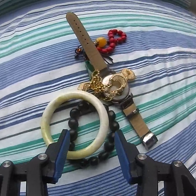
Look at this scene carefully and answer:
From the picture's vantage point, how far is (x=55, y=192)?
0.109m

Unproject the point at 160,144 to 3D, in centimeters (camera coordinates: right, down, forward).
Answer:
(8.6, 6.2, 14.5)

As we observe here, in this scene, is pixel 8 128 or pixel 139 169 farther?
pixel 8 128

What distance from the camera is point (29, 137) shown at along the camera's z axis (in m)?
0.128

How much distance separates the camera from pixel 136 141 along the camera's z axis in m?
0.144

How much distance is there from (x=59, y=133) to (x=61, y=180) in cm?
5.8

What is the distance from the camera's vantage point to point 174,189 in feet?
0.153

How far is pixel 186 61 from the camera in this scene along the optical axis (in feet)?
0.682

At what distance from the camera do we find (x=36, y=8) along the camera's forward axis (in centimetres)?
21.7

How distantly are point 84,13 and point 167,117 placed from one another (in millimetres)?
251

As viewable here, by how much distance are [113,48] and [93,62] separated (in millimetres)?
49

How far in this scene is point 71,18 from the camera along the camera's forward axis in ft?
0.475

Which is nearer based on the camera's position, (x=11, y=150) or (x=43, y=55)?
(x=11, y=150)

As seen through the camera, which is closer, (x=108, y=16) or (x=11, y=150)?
(x=11, y=150)

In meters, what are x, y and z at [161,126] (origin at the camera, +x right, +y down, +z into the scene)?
(0.089, 0.040, 0.153)

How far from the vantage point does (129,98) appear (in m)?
0.154

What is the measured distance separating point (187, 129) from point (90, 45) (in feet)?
0.647
